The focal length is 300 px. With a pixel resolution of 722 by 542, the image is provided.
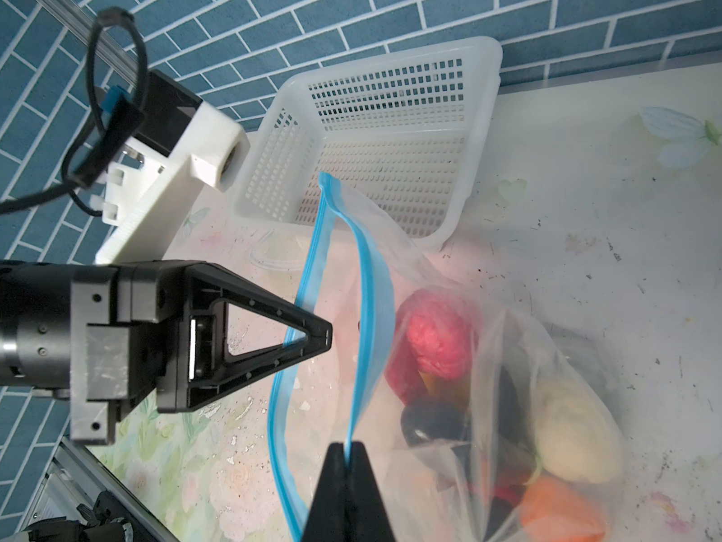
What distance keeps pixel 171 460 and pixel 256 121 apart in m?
0.67

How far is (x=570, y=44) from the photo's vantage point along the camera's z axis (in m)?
0.43

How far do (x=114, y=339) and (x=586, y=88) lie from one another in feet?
1.82

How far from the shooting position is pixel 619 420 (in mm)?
293

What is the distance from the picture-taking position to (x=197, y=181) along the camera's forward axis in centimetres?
15.4

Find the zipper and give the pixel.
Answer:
(378,290)

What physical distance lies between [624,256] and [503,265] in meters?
0.11

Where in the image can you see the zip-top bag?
[511,338]

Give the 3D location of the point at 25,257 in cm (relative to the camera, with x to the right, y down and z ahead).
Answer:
(-63.0, -2.4, 53.5)

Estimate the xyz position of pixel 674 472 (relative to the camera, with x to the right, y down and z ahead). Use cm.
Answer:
(26.4, 16.0, 26.8)

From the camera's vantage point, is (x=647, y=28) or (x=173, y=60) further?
(x=173, y=60)

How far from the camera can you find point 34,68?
532 mm

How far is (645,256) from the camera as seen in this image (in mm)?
334

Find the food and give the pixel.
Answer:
(436,338)

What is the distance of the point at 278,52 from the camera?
54.3 centimetres

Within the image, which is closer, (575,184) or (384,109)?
(575,184)

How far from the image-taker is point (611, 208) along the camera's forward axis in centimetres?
36.3

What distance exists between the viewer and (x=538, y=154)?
0.42 metres

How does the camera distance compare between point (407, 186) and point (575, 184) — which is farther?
point (407, 186)

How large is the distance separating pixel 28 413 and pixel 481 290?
85.4 centimetres
